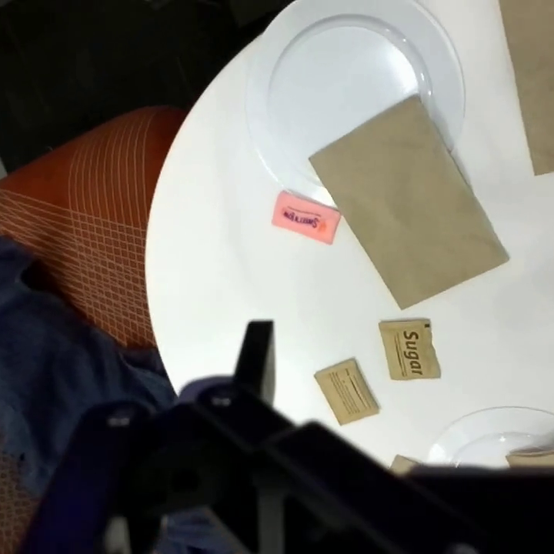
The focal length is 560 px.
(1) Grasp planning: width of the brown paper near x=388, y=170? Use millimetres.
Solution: 103mm
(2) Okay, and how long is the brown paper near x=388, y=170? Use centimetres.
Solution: 16.1cm
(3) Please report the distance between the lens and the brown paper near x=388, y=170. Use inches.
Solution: 18.7in
